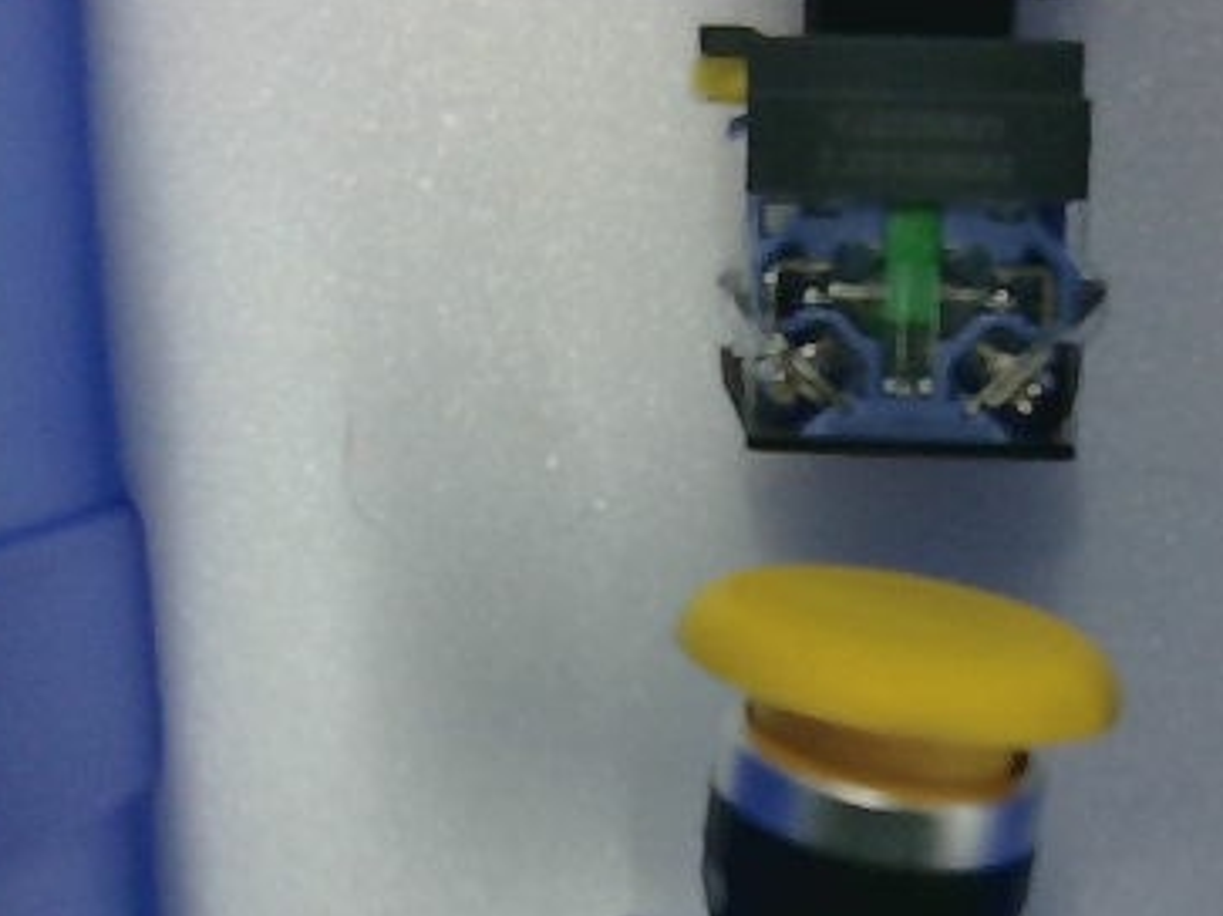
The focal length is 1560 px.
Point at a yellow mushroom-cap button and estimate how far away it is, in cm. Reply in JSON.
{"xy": [884, 651], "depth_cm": 13.5}
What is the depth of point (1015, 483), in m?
0.18
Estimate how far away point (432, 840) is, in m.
0.19
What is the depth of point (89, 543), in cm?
17.3
